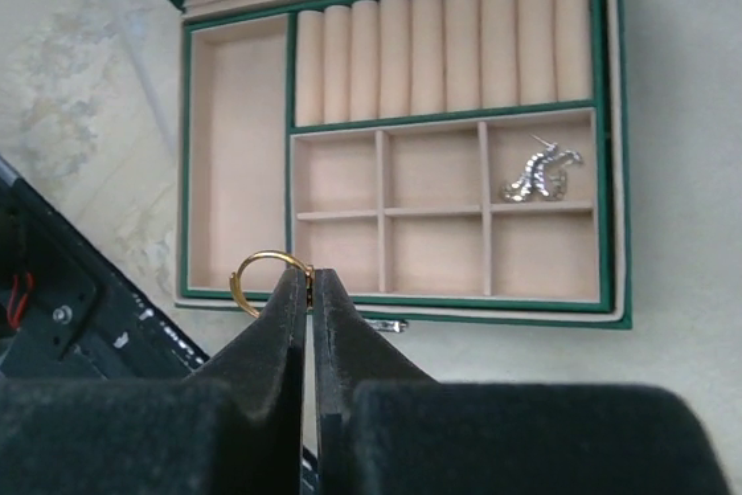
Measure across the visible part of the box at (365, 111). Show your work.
Physical span ≈ 22.4 cm
Endpoints: (181, 111), (624, 111)
Span in the image = 624 - 181 = 443 px
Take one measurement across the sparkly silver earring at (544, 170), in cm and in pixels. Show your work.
Physical span ≈ 2.7 cm
Endpoints: (528, 200), (558, 146)
Span in the image = √((558 - 528)² + (200 - 146)²) = 62 px
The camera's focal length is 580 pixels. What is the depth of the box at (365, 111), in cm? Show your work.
Depth = focal length · physical span / span in the image = 580 · 22.4 / 443 = 29.3 cm
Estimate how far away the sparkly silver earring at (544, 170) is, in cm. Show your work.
Depth = focal length · physical span / span in the image = 580 · 2.7 / 62 = 25.3 cm
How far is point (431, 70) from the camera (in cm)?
27.3
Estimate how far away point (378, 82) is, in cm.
28.6
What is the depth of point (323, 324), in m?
0.101
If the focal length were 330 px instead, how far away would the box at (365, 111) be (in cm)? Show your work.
Depth = focal length · physical span / span in the image = 330 · 22.4 / 443 = 16.7 cm
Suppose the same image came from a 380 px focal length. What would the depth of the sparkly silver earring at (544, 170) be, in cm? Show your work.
Depth = focal length · physical span / span in the image = 380 · 2.7 / 62 = 16.5 cm
